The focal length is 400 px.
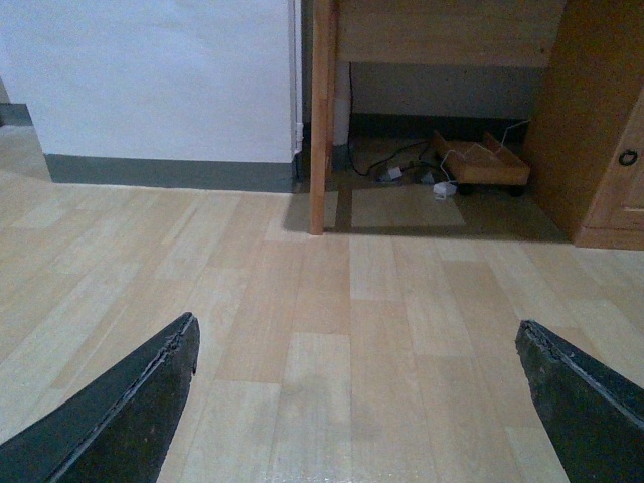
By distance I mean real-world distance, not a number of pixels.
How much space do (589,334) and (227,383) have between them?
2.436 ft

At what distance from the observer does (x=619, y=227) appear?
112.5 cm

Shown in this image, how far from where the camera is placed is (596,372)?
7.8cm

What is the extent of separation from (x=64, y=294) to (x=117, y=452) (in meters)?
1.008

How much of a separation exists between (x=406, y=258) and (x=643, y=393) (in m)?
1.014

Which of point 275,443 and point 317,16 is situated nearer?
point 275,443

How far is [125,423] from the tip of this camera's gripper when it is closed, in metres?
0.055

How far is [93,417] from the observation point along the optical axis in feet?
0.214

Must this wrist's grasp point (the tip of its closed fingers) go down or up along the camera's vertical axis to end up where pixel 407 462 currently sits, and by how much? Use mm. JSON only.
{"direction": "down", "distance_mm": 299}

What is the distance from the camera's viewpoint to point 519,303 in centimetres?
92.2

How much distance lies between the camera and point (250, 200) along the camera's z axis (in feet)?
4.426

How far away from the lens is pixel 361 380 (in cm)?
72.3

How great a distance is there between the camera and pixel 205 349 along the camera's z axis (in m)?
0.777

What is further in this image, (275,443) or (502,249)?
(502,249)

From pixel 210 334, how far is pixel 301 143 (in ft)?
2.309

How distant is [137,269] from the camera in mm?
1000

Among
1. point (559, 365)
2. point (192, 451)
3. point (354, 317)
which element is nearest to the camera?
point (559, 365)

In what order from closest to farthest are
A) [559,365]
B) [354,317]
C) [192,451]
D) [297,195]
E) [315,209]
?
1. [559,365]
2. [192,451]
3. [354,317]
4. [315,209]
5. [297,195]

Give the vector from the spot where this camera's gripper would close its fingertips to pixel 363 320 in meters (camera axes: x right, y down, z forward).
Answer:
(0.082, 0.136, 0.760)

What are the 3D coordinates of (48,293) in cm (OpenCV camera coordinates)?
(-62.2, 10.5, 90.8)

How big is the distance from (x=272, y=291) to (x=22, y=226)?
2.622 feet

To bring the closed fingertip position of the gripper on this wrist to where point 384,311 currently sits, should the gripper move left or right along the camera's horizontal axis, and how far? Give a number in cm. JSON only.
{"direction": "right", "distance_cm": 13.1}

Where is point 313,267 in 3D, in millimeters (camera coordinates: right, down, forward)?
(-20, 51, 1025)

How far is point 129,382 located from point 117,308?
90.8cm

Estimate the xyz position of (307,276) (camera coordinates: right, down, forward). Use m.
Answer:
(-0.035, 0.071, 0.994)

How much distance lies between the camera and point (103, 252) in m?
1.058

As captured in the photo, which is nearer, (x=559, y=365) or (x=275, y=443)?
(x=559, y=365)
